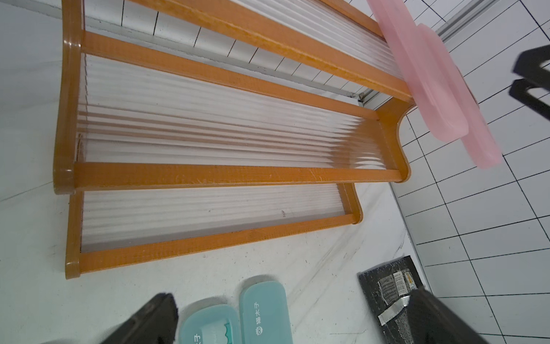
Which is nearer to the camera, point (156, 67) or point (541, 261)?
point (156, 67)

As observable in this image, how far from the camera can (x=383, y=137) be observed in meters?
0.474

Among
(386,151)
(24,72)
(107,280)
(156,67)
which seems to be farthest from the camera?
(386,151)

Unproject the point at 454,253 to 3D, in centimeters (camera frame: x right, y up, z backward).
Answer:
(45.9, -19.3, -62.3)

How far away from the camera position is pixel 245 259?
0.402 m

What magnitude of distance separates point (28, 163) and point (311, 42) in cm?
34.5

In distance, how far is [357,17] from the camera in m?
0.240

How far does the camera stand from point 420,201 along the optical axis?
68.4 centimetres

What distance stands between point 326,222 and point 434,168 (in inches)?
14.92

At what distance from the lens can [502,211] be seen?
545 millimetres

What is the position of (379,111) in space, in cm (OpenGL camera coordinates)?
(21.0, 11.3, -48.2)

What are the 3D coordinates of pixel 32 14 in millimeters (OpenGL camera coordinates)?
(-348, 212, -354)

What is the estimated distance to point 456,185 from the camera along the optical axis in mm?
615

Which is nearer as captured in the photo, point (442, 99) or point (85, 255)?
point (442, 99)

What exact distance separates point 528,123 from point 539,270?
28.9cm

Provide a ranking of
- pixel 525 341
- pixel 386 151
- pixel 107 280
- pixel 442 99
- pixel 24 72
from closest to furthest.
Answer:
pixel 442 99, pixel 107 280, pixel 24 72, pixel 386 151, pixel 525 341

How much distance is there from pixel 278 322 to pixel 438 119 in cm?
34.1

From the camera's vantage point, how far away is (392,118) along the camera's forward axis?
46.7cm

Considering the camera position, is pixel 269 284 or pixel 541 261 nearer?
pixel 269 284

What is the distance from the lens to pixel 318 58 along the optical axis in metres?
0.178

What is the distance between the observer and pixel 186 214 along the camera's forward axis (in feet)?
1.209

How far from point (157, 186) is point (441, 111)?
261 mm

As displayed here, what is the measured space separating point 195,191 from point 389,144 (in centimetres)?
36.4
